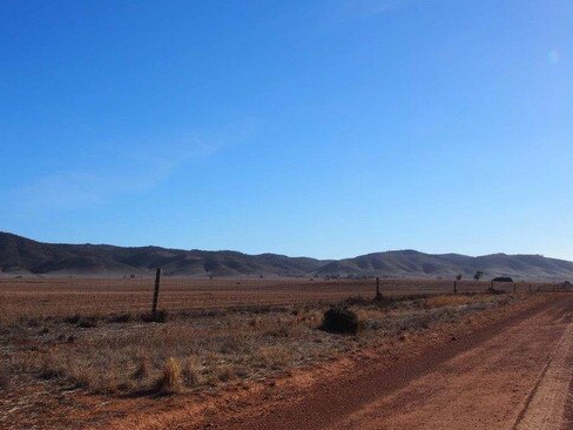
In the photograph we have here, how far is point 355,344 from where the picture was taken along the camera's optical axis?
20.7 metres

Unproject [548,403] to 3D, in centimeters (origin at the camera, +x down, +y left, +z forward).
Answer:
(335, -466, 1156)

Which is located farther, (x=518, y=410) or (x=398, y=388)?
(x=398, y=388)

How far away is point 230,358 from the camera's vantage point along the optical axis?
16383 millimetres

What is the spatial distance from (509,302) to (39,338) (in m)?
39.4

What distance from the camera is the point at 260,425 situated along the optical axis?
10.1m

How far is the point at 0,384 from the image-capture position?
1231cm

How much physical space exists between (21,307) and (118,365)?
29493mm

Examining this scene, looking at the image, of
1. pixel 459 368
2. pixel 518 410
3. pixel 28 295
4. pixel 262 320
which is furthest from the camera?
pixel 28 295

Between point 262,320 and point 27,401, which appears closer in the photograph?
point 27,401

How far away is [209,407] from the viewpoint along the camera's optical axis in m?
11.3

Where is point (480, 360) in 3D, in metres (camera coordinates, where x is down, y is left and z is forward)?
(3.91, -5.24, 17.57)

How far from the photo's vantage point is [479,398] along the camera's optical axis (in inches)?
475

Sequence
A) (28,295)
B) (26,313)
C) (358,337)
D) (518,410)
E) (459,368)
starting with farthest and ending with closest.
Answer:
(28,295) > (26,313) > (358,337) > (459,368) > (518,410)

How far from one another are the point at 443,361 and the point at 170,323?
46.1ft

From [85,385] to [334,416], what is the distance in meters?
4.94

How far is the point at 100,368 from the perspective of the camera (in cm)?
1412

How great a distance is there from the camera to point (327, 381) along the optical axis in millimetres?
14261

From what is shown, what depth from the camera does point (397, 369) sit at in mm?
15938

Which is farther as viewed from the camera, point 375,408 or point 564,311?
point 564,311

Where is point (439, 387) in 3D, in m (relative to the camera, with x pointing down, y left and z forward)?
(3.55, -3.16, 13.44)

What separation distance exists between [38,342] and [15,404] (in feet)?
33.5

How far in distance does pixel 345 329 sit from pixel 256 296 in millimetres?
40150
